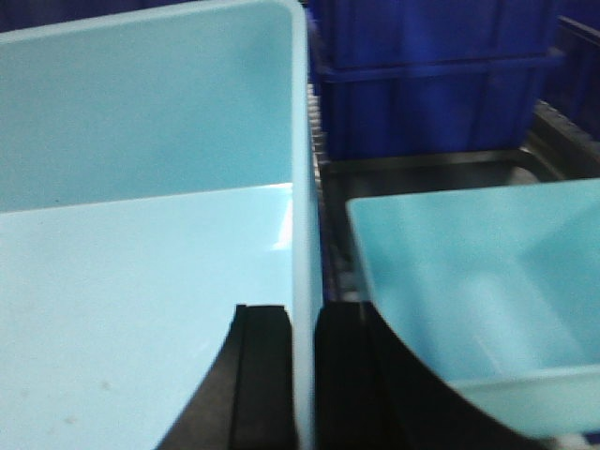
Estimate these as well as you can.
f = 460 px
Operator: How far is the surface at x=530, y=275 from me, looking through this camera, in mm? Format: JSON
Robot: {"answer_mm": 539}
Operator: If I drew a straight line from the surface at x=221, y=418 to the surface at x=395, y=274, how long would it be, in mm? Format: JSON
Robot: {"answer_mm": 500}
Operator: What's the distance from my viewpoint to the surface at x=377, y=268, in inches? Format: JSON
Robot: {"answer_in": 22.0}
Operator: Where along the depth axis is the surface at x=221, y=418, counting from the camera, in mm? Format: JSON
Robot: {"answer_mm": 75}
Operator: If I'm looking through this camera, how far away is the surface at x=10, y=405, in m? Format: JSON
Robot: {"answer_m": 0.216}
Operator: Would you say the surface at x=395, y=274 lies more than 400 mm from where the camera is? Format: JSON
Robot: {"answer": true}
